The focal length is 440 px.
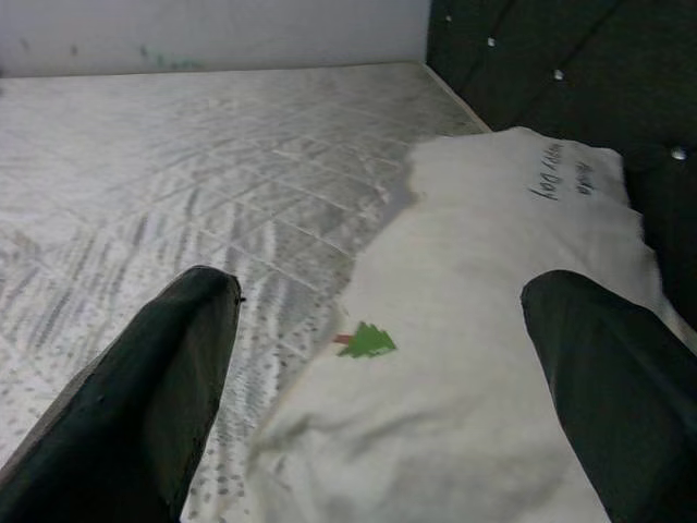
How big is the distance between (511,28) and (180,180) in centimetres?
72.0

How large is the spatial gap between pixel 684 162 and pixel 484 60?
0.577 m

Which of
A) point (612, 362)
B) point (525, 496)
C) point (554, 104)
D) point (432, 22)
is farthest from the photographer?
point (432, 22)

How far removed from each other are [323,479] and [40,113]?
113.7cm

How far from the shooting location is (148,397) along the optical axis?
61mm

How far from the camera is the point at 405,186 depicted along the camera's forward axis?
0.595 meters

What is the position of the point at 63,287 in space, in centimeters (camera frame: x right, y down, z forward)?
(-39.0, 4.0, 61.0)

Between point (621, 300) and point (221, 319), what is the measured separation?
0.257ft

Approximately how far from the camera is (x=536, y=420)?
30.6 cm

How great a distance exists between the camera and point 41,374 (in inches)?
19.74

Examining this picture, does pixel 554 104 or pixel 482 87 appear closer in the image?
pixel 554 104

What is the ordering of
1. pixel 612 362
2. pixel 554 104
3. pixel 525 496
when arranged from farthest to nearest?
pixel 554 104
pixel 525 496
pixel 612 362

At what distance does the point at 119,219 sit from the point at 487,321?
2.059 ft

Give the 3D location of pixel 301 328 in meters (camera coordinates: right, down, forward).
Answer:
(-0.057, 0.088, 0.555)

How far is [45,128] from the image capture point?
1004 mm

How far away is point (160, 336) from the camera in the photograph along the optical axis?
6.9cm

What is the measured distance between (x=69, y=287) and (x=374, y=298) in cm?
45.0

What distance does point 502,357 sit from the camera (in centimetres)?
33.6

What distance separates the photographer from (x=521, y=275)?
1.275 ft

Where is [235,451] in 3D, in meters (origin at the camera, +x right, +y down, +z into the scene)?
(-0.109, 0.189, 0.433)

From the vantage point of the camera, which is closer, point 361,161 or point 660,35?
point 660,35

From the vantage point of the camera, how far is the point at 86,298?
0.593m

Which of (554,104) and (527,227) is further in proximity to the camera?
(554,104)
